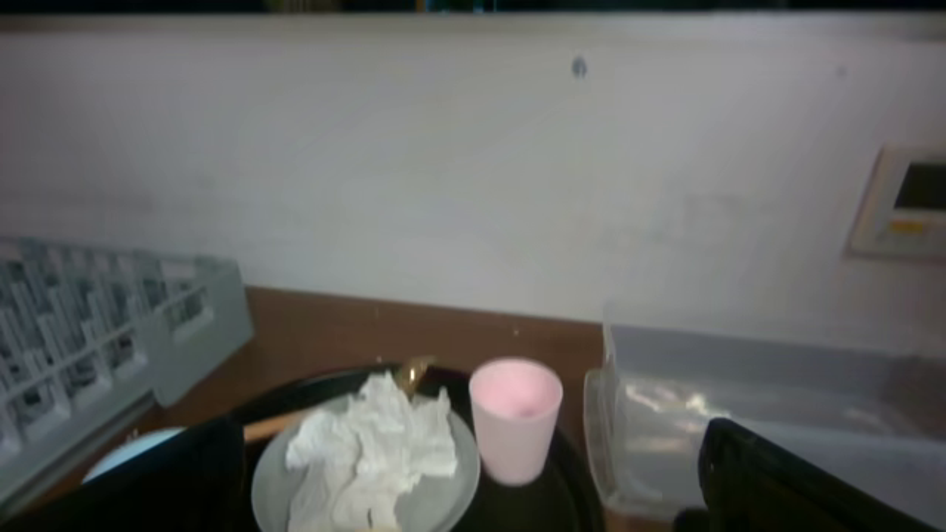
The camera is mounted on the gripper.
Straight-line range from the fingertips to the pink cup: 0.348 meters.
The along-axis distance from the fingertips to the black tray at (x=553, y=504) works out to 0.205 meters.
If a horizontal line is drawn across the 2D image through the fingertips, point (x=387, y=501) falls below it.
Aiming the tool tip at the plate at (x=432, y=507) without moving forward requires 0.031 meters to the left and 0.267 meters down.
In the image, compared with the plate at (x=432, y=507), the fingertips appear higher.
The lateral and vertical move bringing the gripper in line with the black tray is 0.068 meters to the right and 0.271 meters down.
